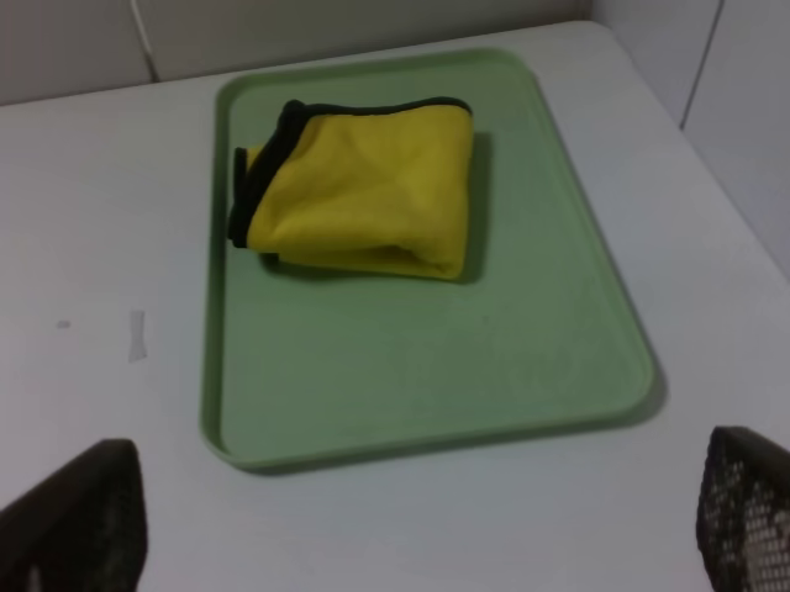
How far should the end effector advance along its axis to be level with the tray at (409, 370)? -> About 29.9 cm.
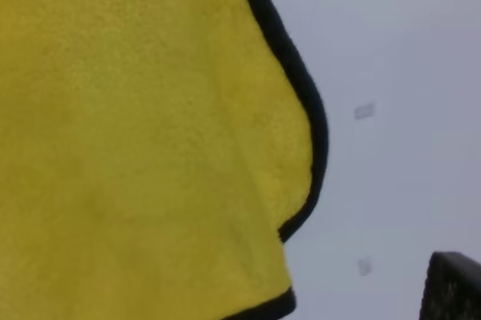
How far should the end effector advance along its axis to be level with the towel at (74, 123)? -> About 10.6 cm.
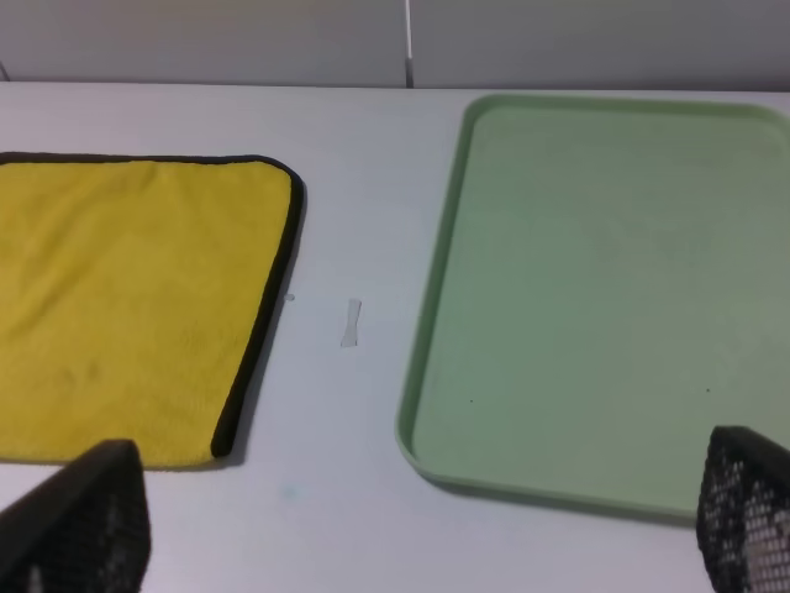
How far should the end effector advance along its axis to be level with the towel at (130, 304)? -> About 37.5 cm.
